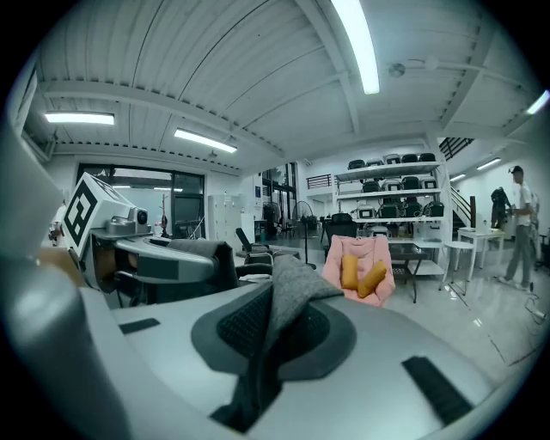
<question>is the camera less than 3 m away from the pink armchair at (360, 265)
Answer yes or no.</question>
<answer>yes</answer>
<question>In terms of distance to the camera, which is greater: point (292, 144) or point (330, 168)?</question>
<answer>Point (330, 168), by depth.</answer>
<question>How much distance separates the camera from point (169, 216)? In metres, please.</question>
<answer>Its depth is about 3.09 m.</answer>
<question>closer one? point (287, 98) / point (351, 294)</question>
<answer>Point (351, 294) is closer.</answer>
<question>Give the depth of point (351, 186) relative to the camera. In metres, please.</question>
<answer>It's roughly 6.72 m from the lens.</answer>
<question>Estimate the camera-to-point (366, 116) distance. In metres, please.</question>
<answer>Approximately 1.74 m.</answer>
